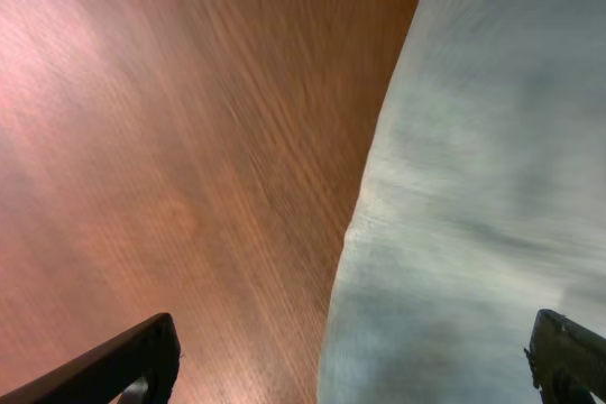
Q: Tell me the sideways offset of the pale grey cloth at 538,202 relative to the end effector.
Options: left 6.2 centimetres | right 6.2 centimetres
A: right 6.2 centimetres
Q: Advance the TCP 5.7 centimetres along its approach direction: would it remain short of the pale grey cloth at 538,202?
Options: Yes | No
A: No
